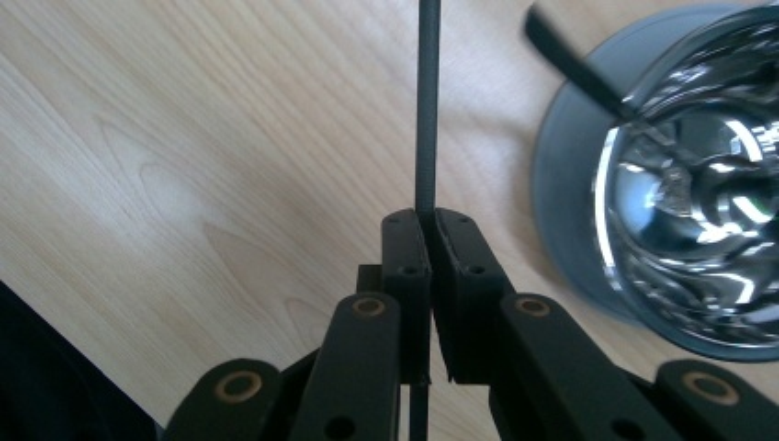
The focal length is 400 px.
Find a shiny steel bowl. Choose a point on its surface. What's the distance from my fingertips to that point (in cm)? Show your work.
Where the fingertips would meet: at (420, 243), depth: about 11.2 cm
Shiny steel bowl: at (686, 188), depth: about 18.7 cm
Ahead = object depth - fingertip depth = 18.7 - 11.2 = 7.5 cm
Right of the fingertips: about 13.2 cm
Down from the fingertips: about -2.2 cm
Straight-line distance = sqrt(ahead^2 + right^2 + down^2) = sqrt(7.5^2 + 13.2^2 + (-2.2)^2) = 15.3 cm
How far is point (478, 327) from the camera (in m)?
0.07
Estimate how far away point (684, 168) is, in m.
0.18
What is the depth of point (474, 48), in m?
0.19
